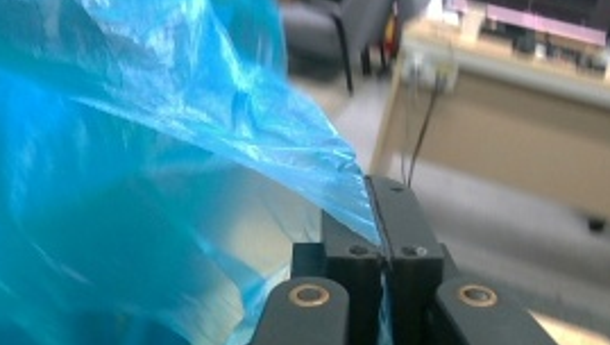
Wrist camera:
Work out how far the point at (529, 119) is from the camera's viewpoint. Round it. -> Roughly 152 centimeters
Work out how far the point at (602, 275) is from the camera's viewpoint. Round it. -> Roughly 189 centimeters
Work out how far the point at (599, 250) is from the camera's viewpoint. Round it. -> Roughly 207 centimeters
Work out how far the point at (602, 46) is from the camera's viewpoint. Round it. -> Roughly 176 centimeters
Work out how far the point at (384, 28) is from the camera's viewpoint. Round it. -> Roughly 414 centimeters
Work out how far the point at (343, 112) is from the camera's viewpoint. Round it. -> Roughly 307 centimeters
